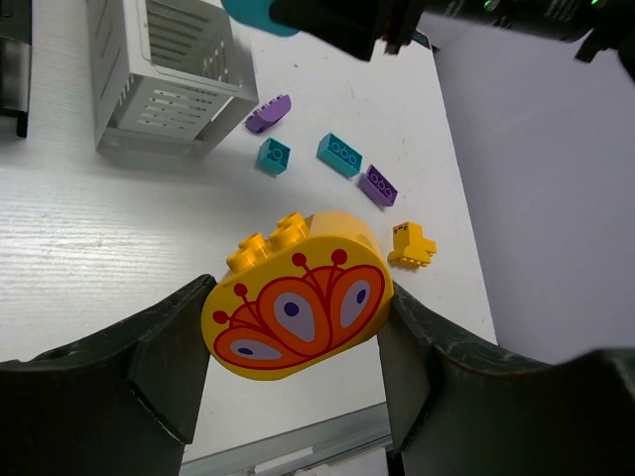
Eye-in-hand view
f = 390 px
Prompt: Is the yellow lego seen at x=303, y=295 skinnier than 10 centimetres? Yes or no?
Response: Yes.

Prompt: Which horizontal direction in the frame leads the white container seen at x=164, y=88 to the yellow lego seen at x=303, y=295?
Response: Right.

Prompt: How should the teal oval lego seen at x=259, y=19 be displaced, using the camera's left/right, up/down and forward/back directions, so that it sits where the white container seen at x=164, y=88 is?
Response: Left by 7.8 centimetres, then down by 4.2 centimetres, then forward by 2.2 centimetres.

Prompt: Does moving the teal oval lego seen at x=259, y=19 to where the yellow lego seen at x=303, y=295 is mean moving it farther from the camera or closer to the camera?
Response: Closer.

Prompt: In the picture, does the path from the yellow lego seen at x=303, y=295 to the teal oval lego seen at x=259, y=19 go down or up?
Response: Up.

